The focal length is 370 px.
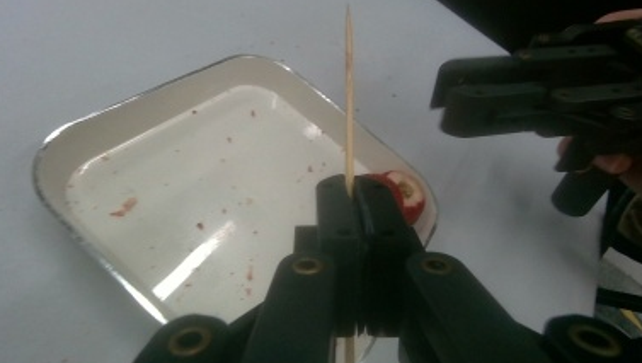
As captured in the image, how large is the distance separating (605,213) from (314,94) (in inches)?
10.58

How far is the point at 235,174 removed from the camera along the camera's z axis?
7.30 inches

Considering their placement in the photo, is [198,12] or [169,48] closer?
[169,48]

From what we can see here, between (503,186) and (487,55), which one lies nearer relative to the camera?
(503,186)

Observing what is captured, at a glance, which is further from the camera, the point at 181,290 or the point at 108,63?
the point at 108,63

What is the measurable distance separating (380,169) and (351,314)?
0.157 meters

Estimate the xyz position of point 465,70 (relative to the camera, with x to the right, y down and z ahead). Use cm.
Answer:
(6.7, -5.1, 17.1)

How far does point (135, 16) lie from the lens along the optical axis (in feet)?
0.750

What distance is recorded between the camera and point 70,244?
5.51 inches

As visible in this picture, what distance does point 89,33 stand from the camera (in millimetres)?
206

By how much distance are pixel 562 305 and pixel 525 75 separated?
145 mm

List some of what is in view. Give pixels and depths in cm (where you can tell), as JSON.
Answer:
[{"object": "tray floor", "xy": [208, 201], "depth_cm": 17.1}, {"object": "thin wooden skewer", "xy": [348, 89]}]

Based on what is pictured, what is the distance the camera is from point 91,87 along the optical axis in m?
0.186

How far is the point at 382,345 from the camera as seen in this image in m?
0.167

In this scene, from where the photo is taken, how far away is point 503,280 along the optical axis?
22.1 centimetres

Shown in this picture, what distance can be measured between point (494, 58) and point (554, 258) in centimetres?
15.2

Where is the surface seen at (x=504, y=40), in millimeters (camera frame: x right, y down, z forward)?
(250, -193, 507)

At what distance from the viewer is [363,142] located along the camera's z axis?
223 millimetres
